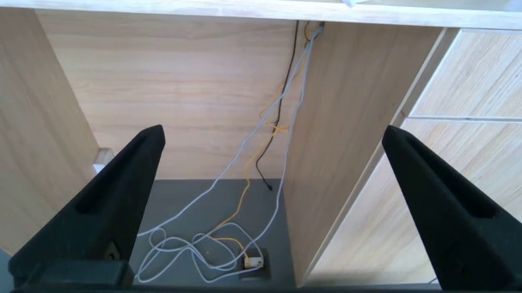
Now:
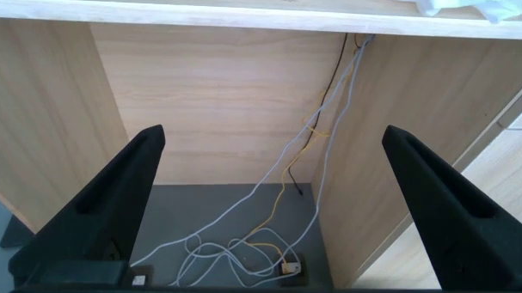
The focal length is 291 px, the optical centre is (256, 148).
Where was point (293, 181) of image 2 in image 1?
[261, 177]
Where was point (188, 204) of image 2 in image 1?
[156, 198]
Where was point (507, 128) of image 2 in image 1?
[408, 117]
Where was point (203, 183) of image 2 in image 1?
[173, 178]
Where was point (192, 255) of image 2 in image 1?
[155, 249]
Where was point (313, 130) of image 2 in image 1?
[273, 124]
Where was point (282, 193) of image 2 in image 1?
[247, 189]
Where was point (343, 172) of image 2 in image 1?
[301, 166]
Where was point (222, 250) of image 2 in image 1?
[185, 244]
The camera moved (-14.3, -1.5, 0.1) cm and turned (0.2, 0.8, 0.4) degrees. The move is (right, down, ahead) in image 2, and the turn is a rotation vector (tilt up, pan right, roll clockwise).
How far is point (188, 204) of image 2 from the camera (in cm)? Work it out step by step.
Same point in image 1: (156, 198)
Lens distortion: small
Without the rotation = (156, 198) rotated by (-0.2, -0.8, -0.4) degrees = (152, 200)
Shift in x = 152 - 188 = -36 px
Pixels from centre = 152 - 256 = -104 px
Depth = (focal length · move right - pixels from centre · move ahead) / shift = (291 · (-14.3) - (-104) · 0.1) / (-36) = (-4161.3 - (-10.4)) / (-36) = -4150.9 / (-36) = 115.3 cm
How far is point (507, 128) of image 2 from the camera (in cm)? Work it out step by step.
Same point in image 1: (408, 117)
Lens distortion: small
Without the rotation = (408, 117) rotated by (-0.2, -0.8, -0.4) degrees = (403, 117)
Shift in x = 403 - 507 = -104 px
Pixels from centre = 403 - 256 = 147 px
Depth = (focal length · move right - pixels from centre · move ahead) / shift = (291 · (-14.3) - 147 · 0.1) / (-104) = (-4161.3 - 14.7) / (-104) = -4176 / (-104) = 40.2 cm
